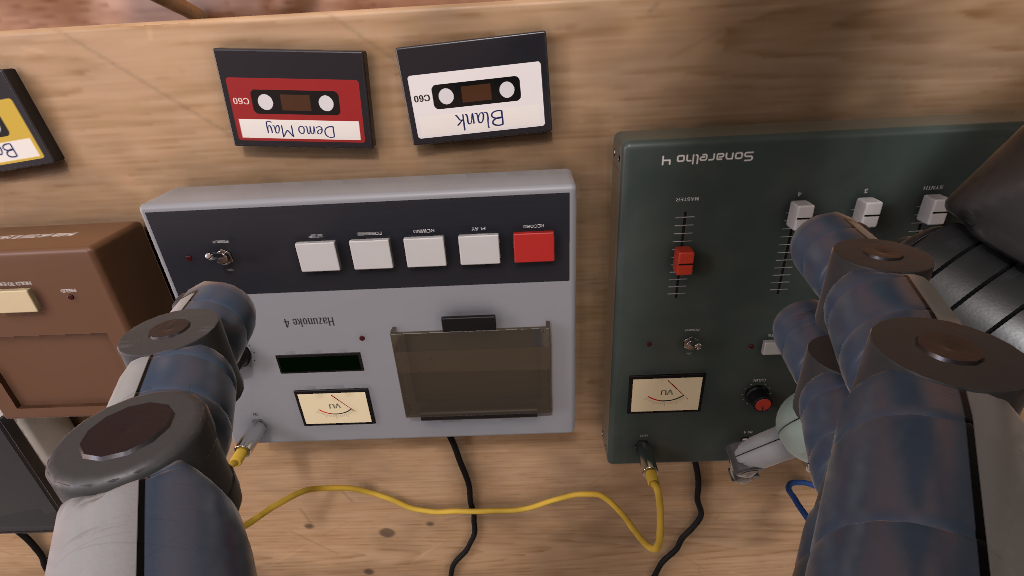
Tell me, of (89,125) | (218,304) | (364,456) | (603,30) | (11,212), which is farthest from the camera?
(364,456)

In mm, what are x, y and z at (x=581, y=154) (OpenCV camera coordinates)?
(51, -99, 378)

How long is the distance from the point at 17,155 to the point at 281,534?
1.446 ft

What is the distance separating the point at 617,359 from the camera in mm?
409

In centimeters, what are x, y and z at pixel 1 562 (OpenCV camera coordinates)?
(-60.7, 32.6, 60.7)

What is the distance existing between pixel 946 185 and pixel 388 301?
0.392m

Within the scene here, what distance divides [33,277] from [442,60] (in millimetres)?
327

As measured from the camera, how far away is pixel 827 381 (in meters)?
0.101

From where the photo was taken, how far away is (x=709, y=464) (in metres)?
0.523

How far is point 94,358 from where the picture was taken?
1.310ft

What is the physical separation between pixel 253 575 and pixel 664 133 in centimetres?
34.5

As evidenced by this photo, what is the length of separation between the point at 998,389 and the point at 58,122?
513 millimetres

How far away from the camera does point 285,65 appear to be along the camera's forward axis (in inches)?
13.45

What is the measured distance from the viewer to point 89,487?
68 millimetres

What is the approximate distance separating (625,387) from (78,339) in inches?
16.89

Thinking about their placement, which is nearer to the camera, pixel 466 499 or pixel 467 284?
pixel 467 284

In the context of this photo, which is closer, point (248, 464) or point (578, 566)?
point (248, 464)

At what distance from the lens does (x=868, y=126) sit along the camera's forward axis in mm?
334

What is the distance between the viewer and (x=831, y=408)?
95mm

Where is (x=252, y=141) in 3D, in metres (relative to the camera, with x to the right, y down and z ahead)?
(-0.186, -0.105, 0.365)

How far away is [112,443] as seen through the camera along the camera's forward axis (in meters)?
0.073

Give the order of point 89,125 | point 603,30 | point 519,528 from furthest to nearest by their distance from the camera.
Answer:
point 519,528 → point 89,125 → point 603,30

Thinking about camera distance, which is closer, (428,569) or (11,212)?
(11,212)
